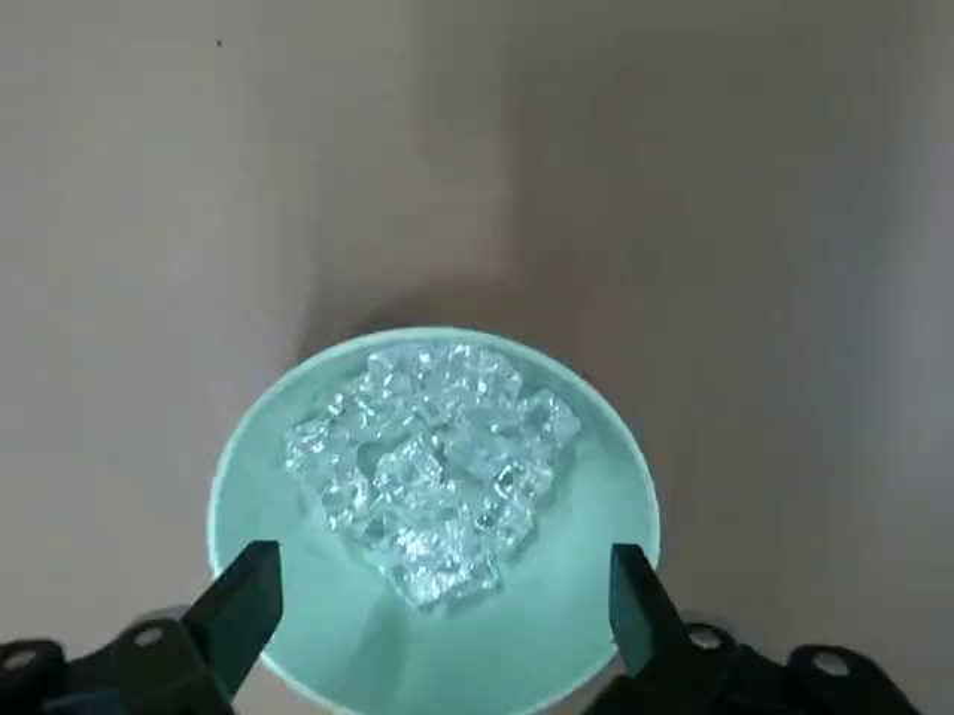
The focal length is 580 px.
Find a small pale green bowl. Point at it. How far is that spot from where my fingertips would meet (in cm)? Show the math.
Where the fingertips would meet: at (448, 553), depth ≈ 15.6 cm
Small pale green bowl: at (349, 647), depth ≈ 20.1 cm
Ahead = object depth − fingertip depth = 20.1 − 15.6 = 4.5 cm
Right of the fingertips ≈ -3.7 cm
Down from the fingertips ≈ 4.8 cm
Distance = √(ahead² + right² + down²) = √(4.5² + (-3.7)² + 4.8²) = 7.5 cm
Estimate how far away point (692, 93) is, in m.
0.192
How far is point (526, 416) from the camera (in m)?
0.196
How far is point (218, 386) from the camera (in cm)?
21.3
